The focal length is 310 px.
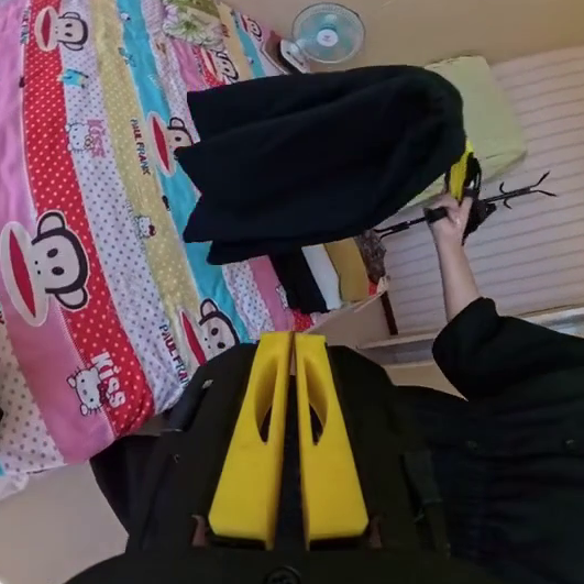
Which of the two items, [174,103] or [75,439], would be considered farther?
[174,103]

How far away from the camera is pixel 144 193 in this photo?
0.58m

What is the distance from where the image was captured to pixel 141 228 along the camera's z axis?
21.97 inches

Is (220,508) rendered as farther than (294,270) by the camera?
No

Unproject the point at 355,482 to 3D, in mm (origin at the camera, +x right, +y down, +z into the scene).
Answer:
(15, 44, 62)

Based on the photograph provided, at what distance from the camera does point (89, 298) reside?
44.7 centimetres

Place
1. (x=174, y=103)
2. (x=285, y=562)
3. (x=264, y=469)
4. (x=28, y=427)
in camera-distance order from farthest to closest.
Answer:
(x=174, y=103)
(x=28, y=427)
(x=264, y=469)
(x=285, y=562)

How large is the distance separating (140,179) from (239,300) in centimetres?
34.4

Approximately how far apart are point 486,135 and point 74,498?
2.73 meters

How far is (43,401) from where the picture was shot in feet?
1.12

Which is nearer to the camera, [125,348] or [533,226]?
[125,348]

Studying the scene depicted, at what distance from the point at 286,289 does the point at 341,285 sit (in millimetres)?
150

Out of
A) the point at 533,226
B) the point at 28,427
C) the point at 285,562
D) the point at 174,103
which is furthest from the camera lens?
the point at 533,226

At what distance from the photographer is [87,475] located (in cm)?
71.8

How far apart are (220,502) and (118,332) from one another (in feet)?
1.62

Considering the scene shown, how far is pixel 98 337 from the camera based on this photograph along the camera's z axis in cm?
44.0

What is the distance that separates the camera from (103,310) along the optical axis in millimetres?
461

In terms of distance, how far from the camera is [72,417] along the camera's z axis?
0.37 m

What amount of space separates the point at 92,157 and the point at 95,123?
85 mm

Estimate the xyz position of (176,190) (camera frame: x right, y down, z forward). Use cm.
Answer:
(-25.5, -23.1, 65.1)

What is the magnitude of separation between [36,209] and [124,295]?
0.22 meters

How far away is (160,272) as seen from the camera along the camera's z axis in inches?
22.32

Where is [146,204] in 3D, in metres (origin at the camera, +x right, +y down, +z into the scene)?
(-0.292, -0.185, 0.582)
